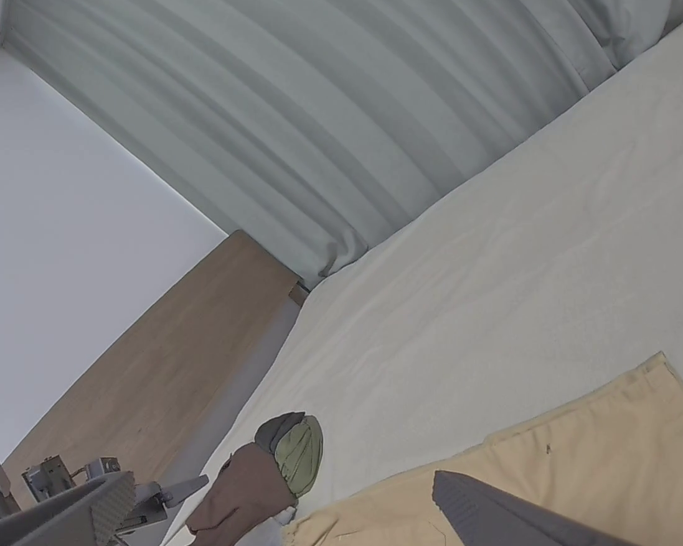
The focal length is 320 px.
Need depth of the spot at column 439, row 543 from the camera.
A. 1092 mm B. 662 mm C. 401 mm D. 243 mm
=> D
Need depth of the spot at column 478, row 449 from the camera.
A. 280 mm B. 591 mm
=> A
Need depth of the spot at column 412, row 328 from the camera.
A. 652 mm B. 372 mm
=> A
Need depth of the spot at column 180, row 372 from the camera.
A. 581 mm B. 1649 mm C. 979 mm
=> C
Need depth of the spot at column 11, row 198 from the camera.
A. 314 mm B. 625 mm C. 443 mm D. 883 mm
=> D
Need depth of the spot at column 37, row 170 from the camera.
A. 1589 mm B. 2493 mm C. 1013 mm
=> C
